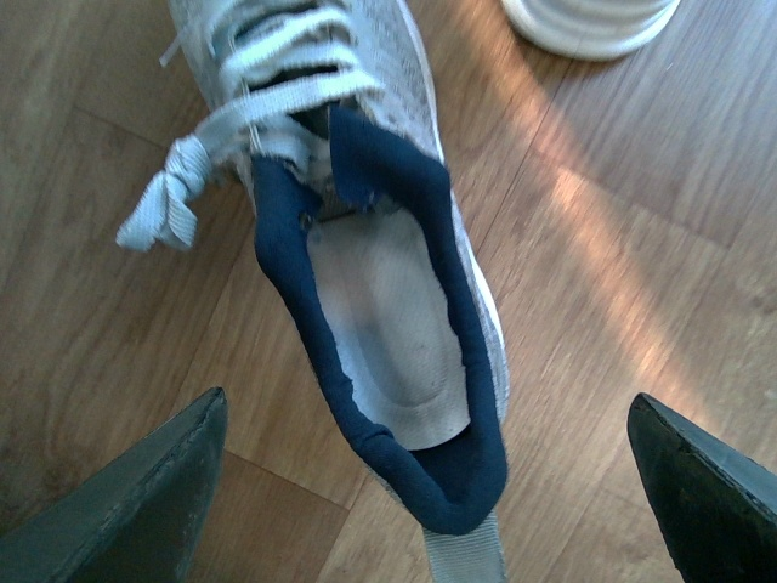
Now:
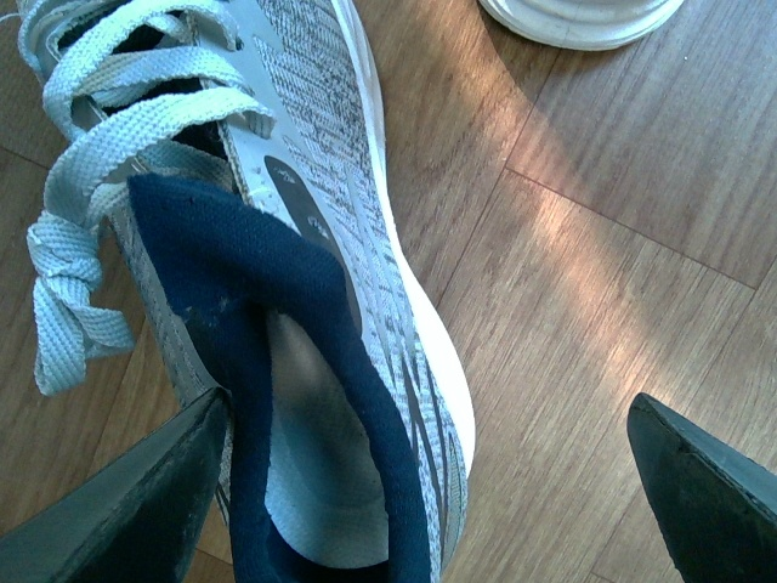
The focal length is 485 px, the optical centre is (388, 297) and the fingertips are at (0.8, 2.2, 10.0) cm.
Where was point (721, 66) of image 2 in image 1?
[697, 73]
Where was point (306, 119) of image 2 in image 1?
[398, 95]
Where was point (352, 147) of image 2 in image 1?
[424, 120]
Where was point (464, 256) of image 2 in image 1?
[496, 220]
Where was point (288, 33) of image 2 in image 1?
[382, 35]
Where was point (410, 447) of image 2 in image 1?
[480, 319]
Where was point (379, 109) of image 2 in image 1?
[434, 100]
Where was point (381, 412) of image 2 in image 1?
[462, 285]
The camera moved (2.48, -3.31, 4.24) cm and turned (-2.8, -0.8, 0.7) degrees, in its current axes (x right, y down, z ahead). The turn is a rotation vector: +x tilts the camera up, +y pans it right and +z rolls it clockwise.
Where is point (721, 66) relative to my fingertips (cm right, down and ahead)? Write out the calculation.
In image 1: (697, 73)
Lens distortion: small
Without the rotation = (697, 73) rotated by (2.8, 0.8, -0.7) degrees = (711, 37)
Disparity in y = 37 - 66 = -29 px
Pixels from centre = 37 - 297 = -260 px
Depth = (focal length * move down - pixels from centre * move ahead) / disparity = (485 * (-3.31) - (-260) * 4.24) / (-29) = (-1605.35 - (-1102.4)) / (-29) = -502.95 / (-29) = 17.3 cm
Right of the camera ~ 12.0 cm
Down from the camera ~ -8.4 cm
From the fingertips = (right, down, depth) - fingertips = (12.0, -8.4, 17.3) - (0.8, 2.2, 10.0) = (11.2, -10.6, 7.3) cm
Would closing now pinch that exact spot? no
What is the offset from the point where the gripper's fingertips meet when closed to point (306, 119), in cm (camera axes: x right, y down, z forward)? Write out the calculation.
In image 1: (398, 95)
Lens distortion: small
Without the rotation = (398, 95) rotated by (2.8, 0.8, -0.7) degrees = (402, 66)
Disparity in x = 402 - 306 = 96 px
Pixels from centre = 402 - 388 = 14 px
Depth = (focal length * move right - pixels from centre * move ahead) / disparity = (485 * 2.48 - 14 * 4.24) / 96 = (1202.8 - 59.36) / 96 = 1143.44 / 96 = 11.9 cm
Right of the camera = (x - centre x) * depth / focal length = (306 - 388) * 11.9 / 485 = -2.0 cm
Down from the camera = (y - centre y) * depth / focal length = (119 - 297) * 11.9 / 485 = -4.4 cm
From the fingertips = (right, down, depth) - fingertips = (-2.0, -4.4, 11.9) - (0.8, 2.2, 10.0) = (-2.8, -6.6, 1.9) cm
Would closing now pinch that exact spot? no
